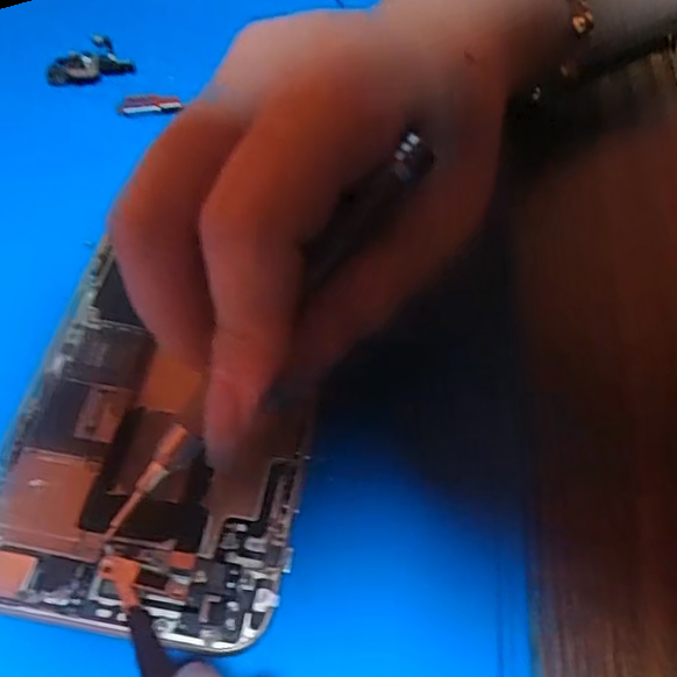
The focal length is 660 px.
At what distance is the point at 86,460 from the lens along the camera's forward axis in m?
0.144

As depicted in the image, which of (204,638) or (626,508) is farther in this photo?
(626,508)

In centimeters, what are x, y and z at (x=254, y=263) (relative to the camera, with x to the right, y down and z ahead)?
(-1.4, -1.3, 11.2)

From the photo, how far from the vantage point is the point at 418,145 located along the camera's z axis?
13.2cm

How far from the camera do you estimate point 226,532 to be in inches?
5.60

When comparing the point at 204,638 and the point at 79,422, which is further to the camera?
the point at 79,422

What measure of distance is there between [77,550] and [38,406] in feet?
0.118

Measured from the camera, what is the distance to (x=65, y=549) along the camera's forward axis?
0.134m

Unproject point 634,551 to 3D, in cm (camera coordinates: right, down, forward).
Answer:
(6.7, 4.8, 14.9)

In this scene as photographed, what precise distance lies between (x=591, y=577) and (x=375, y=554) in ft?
0.157

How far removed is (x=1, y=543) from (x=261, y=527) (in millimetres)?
52

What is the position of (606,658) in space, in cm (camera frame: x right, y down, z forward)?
(5.5, 6.6, 13.6)

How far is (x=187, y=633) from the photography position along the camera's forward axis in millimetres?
128

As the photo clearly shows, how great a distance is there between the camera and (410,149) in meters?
0.131

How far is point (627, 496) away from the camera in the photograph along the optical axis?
6.08 inches

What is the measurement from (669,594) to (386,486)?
0.215 feet

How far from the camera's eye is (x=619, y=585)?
0.145 meters

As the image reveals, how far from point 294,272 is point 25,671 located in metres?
0.100

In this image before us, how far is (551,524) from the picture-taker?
150 millimetres

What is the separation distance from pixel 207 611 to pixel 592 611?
3.19 inches

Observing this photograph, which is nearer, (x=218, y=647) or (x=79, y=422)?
(x=218, y=647)
